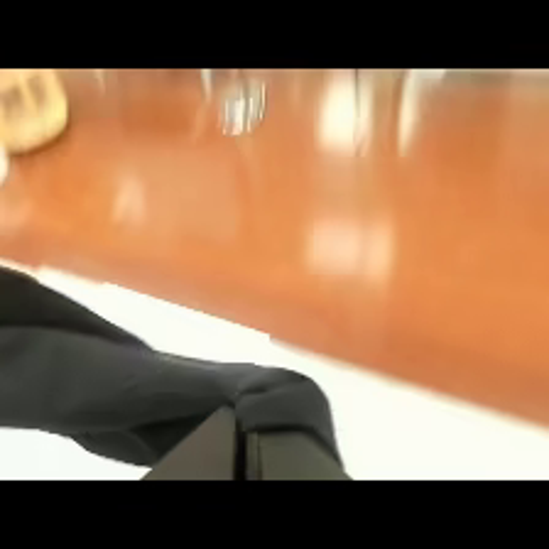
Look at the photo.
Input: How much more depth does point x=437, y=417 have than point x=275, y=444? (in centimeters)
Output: by 59.2 cm
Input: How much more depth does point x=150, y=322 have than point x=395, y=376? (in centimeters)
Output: by 13.8 cm
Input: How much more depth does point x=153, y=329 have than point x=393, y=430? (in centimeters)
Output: by 18.2 cm
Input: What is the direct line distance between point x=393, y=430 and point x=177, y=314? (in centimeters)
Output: Just about 39.4 cm.
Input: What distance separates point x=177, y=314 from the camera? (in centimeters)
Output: About 94.1 cm from the camera.
